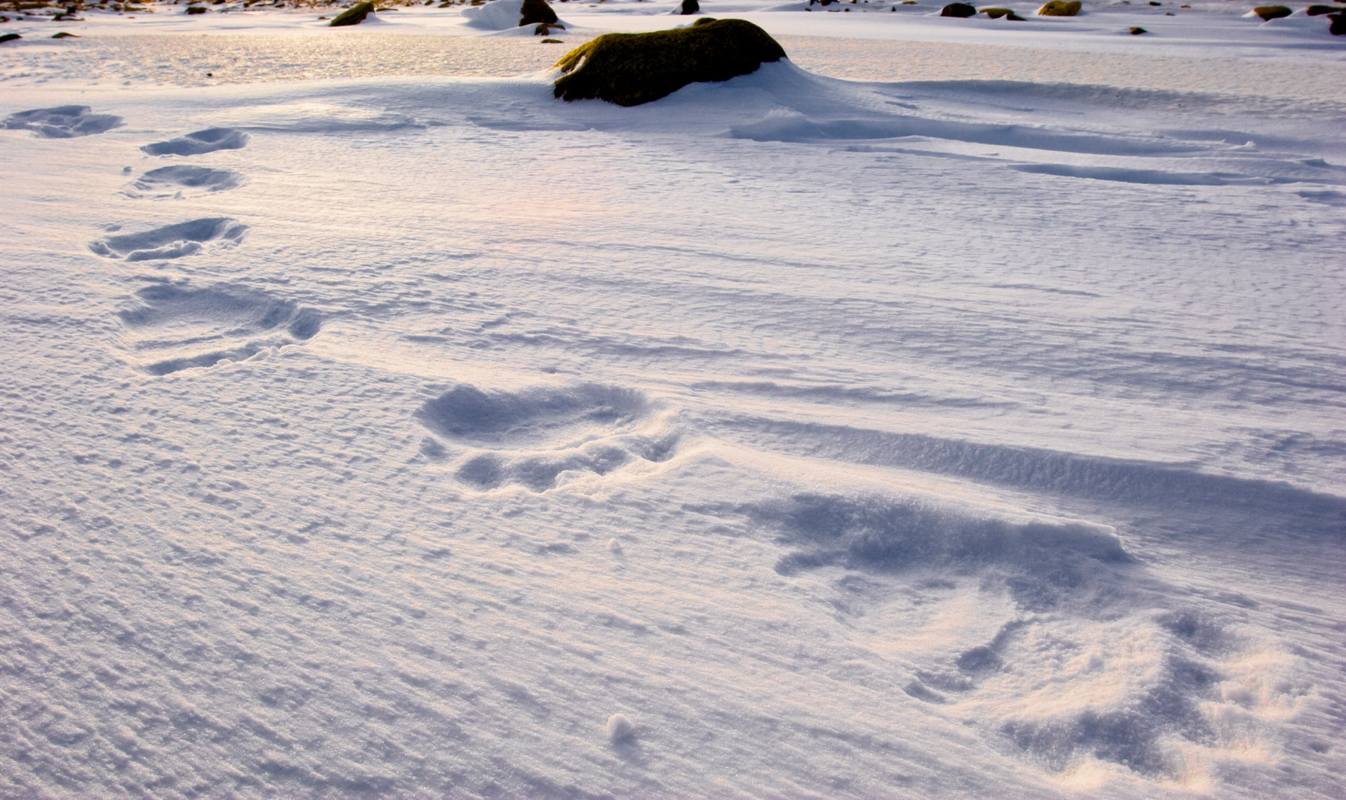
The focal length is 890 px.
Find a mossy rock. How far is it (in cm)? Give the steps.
Pixel: (662, 59)
Edges: (557, 78), (778, 43)
Size in the image = sqrt((778 - 557)**2 + (78 - 43)**2) = 224 px
Real size ~ 63.8 cm
Distance from the camera = focal length * real size / size in the image = 890 * 63.8 / 224 = 253.5 cm
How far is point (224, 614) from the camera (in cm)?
72.3
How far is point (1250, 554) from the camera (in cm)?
81.2
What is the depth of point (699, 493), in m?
0.856
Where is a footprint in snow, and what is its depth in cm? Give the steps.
Pixel: (542, 432)
Edges: (427, 441), (674, 432)
Size in the image = sqrt((674 - 427)**2 + (441 - 432)**2) = 247 px
Real size ~ 26.6 cm
Distance from the camera = focal length * real size / size in the image = 890 * 26.6 / 247 = 95.8 cm
